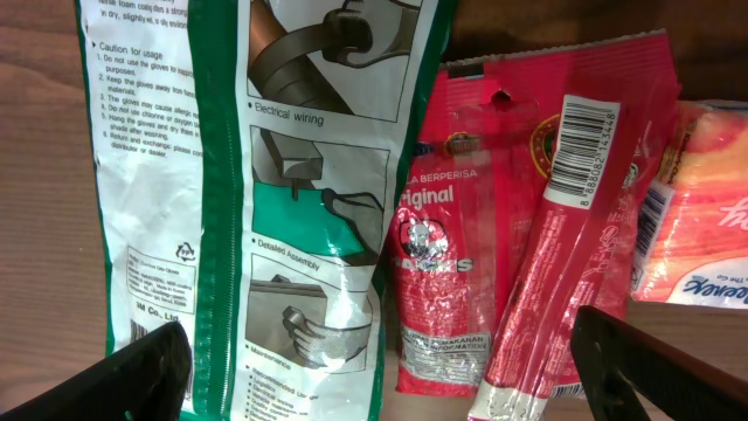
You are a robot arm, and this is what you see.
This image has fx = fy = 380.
In this image, how far are the gripper's fingertips from the red sachet at pixel (438,269) (centimeters)? Format: JSON Answer: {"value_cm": 5.9}
Forward distance along the tool axis, fingertips to the green-and-white packet at pixel (292,176) (centimeters)? Format: JSON Answer: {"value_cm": 4.3}
Robot hand: nearer to the white barcode at pixel (584,147) or to the orange packet at pixel (695,211)? Format: JSON Answer: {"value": "white barcode"}
how far sideways is the green-and-white packet at pixel (292,176) from the tool tip
Report lengths in centimeters. Format: JSON Count right as positive. Answer: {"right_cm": -2.5}
